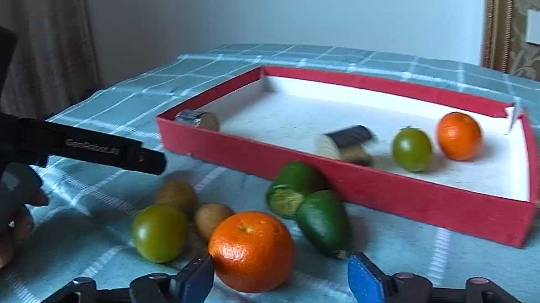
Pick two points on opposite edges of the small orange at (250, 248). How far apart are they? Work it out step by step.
Actual size ≈ 4.1 cm
Opposite edges: (238, 213), (266, 290)
Apparent size = √((266 − 238)² + (290 − 213)²) = 82 px
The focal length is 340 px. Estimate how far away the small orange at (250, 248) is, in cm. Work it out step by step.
Depth = focal length × actual size / apparent size = 340 × 4.1 / 82 = 17.0 cm
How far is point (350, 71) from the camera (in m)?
0.526
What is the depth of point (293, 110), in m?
0.377
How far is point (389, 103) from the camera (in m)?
0.367
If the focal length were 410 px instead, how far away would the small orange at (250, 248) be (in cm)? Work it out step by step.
Depth = focal length × actual size / apparent size = 410 × 4.1 / 82 = 20.5 cm
